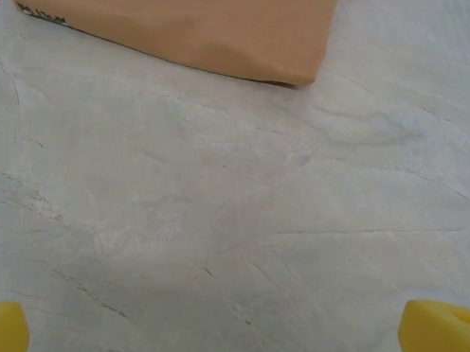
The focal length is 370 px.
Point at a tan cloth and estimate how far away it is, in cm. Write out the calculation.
Pixel: (245, 15)
Edge pixels: (49, 19), (331, 19)
Span in the image = 331 - 49 = 282 px
True span ≈ 20.6 cm
Depth = focal length * true span / span in the image = 370 * 20.6 / 282 = 27.0 cm
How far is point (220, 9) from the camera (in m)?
0.26
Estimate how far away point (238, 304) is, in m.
0.16
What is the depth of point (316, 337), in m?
0.15
